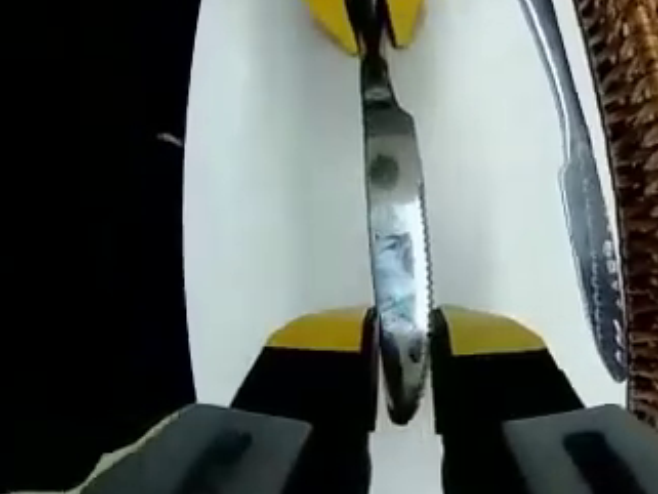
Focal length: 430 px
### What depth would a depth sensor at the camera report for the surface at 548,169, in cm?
Roughly 17.0 cm from the viewpoint.

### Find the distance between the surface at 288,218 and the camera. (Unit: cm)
Somewhere near 19.4 cm.

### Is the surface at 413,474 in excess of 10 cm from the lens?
Yes

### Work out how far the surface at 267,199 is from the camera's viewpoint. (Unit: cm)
It's 19.6 cm away.

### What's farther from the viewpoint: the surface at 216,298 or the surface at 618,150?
Farther: the surface at 216,298

